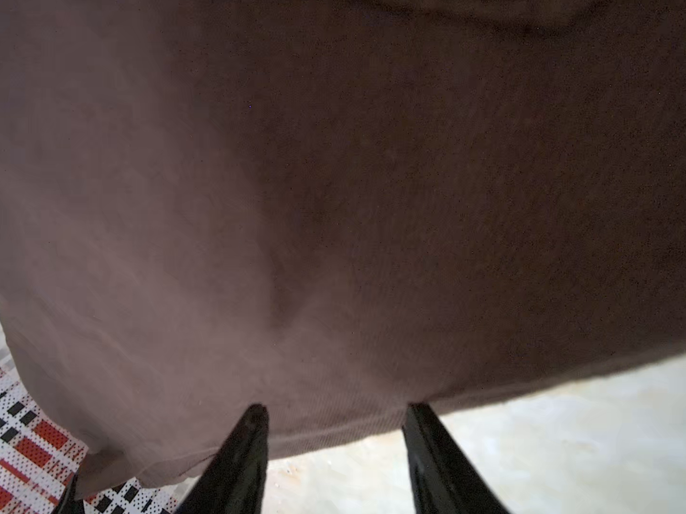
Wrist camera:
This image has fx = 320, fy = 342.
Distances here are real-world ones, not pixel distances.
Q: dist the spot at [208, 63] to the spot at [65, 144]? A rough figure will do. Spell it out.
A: six centimetres
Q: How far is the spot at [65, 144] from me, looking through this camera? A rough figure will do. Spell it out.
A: nine centimetres
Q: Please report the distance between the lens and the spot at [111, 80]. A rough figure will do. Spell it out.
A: seven centimetres
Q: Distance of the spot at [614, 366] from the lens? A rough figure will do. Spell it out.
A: eight centimetres
